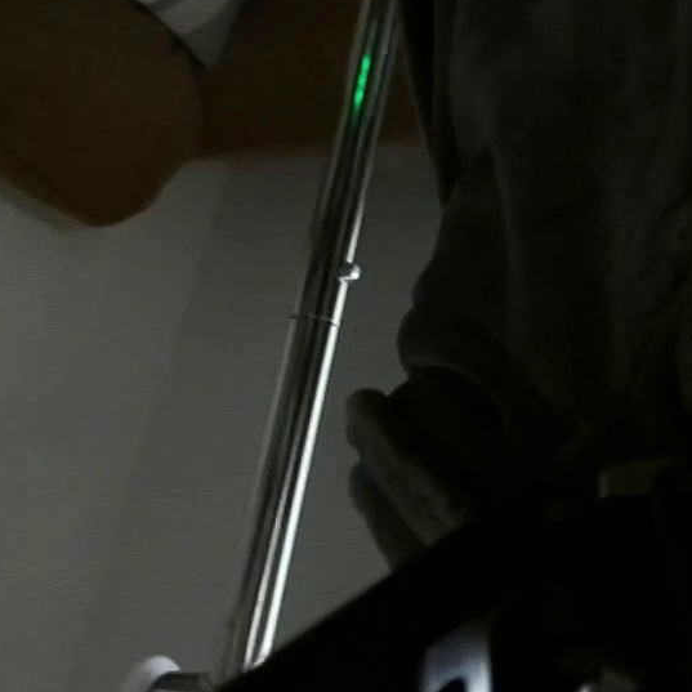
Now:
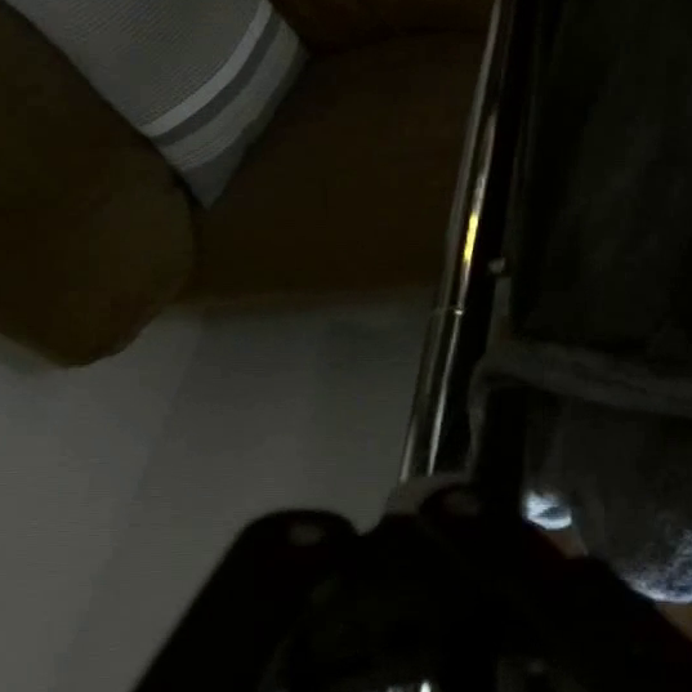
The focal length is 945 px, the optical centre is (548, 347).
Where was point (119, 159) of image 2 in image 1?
[117, 27]
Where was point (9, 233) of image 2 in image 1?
[25, 107]
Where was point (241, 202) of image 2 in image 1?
[240, 63]
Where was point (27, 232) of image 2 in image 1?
[42, 105]
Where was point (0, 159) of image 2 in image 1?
[5, 36]
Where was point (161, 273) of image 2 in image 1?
[173, 135]
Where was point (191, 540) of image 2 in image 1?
[234, 373]
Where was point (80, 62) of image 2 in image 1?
out of view
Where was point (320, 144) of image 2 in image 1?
[309, 2]
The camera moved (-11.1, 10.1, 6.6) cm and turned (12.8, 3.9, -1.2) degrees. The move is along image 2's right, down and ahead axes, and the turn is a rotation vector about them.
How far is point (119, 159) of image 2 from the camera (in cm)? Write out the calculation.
Match in image 1: (117, 27)
Lens distortion: small
Corrected for the turn = (117, 27) rotated by (-12.8, -3.9, 1.2) degrees = (65, 233)
Parallax in y = 233 - 159 = 74 px
Pixels from centre = 233 - 347 = -114 px
Depth = (focal length × move down - pixels from centre × move ahead) / parallax = (945 × 10.1 - (-114) × 6.6) / 74 = (9544.5 - (-752.4)) / 74 = 10296.9 / 74 = 139.1 cm
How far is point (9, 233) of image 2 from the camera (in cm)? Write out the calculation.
Match in image 1: (25, 107)
Lens distortion: small
Corrected for the turn = (25, 107) rotated by (-12.8, -3.9, 1.2) degrees = (-40, 306)
Parallax in y = 306 - 233 = 73 px
Pixels from centre = 306 - 347 = -41 px
Depth = (focal length × move down - pixels from centre × move ahead) / parallax = (945 × 10.1 - (-41) × 6.6) / 73 = (9544.5 - (-270.6)) / 73 = 9815.1 / 73 = 134.5 cm
